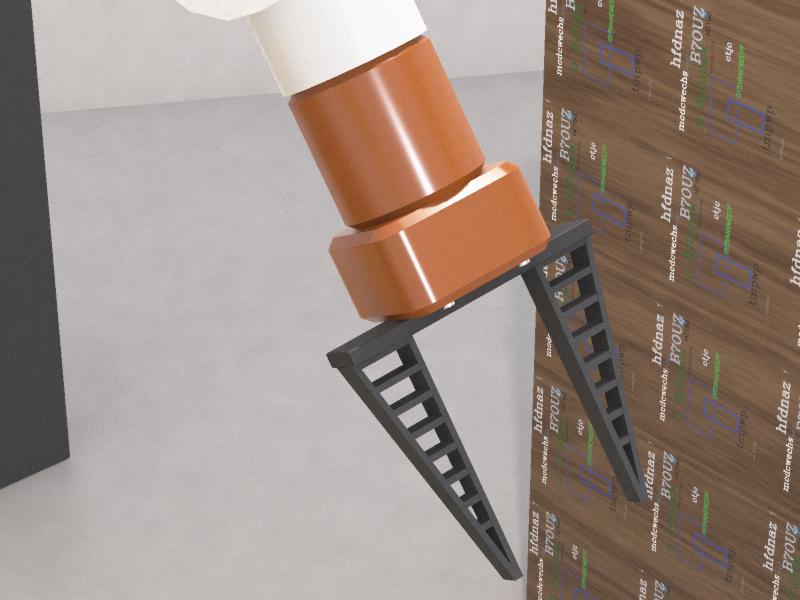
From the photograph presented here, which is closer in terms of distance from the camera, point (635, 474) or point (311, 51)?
point (311, 51)

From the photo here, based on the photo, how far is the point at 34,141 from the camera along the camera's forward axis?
2.710m

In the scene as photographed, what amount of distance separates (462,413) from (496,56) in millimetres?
1007

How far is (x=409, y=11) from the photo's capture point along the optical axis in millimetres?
840

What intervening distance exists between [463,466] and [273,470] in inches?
81.66

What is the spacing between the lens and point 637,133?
2.213 metres

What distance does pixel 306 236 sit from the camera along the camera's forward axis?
11.242 ft

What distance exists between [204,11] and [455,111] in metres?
0.095

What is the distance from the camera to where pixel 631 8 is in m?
2.162

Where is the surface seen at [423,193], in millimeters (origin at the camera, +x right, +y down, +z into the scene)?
(8, -37, 834)

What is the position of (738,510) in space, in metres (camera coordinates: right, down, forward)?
(0.324, 0.201, 2.286)

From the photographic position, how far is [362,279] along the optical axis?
85.4 cm

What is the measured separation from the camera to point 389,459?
2.942 m

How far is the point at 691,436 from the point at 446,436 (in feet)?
4.815

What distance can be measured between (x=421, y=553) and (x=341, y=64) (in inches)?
78.17

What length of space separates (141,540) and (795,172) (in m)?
1.046

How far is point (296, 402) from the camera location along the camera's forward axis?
3.052 meters

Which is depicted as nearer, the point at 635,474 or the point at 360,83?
the point at 360,83

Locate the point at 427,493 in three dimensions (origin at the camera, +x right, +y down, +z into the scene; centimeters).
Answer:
(3.3, 23.3, 288.0)

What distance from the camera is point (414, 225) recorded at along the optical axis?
32.67 inches
